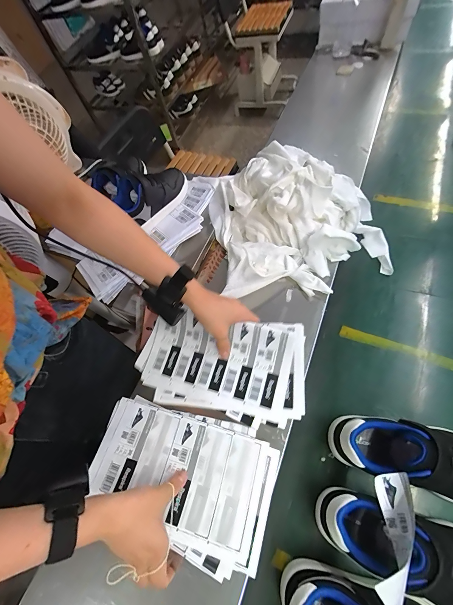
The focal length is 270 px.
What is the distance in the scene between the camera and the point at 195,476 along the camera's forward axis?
38.7cm

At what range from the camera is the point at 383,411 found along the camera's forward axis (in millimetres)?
425

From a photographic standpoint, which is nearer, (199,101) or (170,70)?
(170,70)

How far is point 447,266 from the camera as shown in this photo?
516 mm

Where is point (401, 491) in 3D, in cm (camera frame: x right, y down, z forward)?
(20.1, 21.8, 31.0)

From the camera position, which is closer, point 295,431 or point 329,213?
point 295,431

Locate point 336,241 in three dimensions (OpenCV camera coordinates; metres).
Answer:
(0.204, -0.112, 0.498)

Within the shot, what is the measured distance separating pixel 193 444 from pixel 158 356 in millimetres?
154

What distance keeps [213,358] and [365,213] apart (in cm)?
45.9

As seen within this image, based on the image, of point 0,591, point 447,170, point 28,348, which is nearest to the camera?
point 28,348

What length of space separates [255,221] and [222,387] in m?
0.334

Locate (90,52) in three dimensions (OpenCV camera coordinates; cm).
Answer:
(-75.8, -139.8, 150.3)

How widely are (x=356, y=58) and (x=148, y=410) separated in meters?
1.213

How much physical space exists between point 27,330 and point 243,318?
279mm

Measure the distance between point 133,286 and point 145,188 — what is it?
65.0cm

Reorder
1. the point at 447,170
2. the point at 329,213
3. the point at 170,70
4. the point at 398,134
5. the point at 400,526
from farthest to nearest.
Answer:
the point at 170,70 > the point at 398,134 > the point at 447,170 > the point at 329,213 > the point at 400,526

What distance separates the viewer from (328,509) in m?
0.326

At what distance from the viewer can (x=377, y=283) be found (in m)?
0.517

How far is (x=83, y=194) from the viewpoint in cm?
33.6

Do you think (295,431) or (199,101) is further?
(199,101)

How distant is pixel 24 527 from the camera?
0.252 meters

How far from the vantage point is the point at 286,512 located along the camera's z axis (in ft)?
1.276

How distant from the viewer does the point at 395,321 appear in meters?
0.486
